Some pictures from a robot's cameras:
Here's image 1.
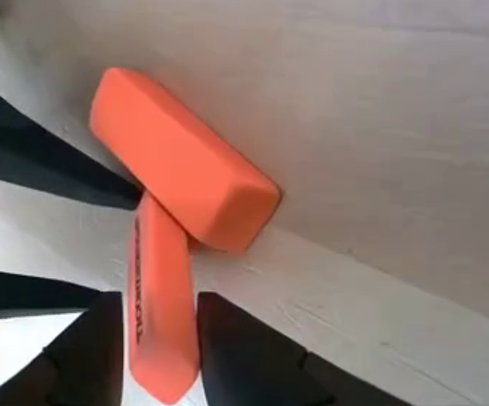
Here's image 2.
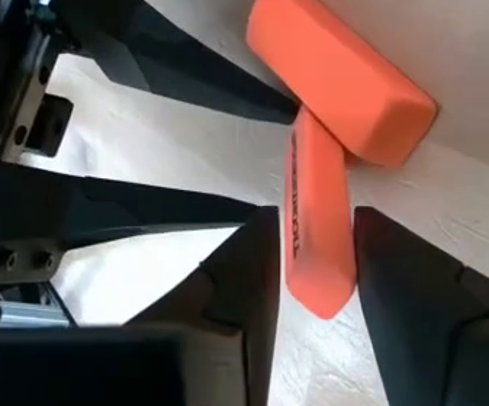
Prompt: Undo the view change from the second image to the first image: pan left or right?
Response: left

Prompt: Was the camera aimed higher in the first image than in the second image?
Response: yes

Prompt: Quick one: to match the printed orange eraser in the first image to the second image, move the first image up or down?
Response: up

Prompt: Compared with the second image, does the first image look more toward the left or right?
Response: right

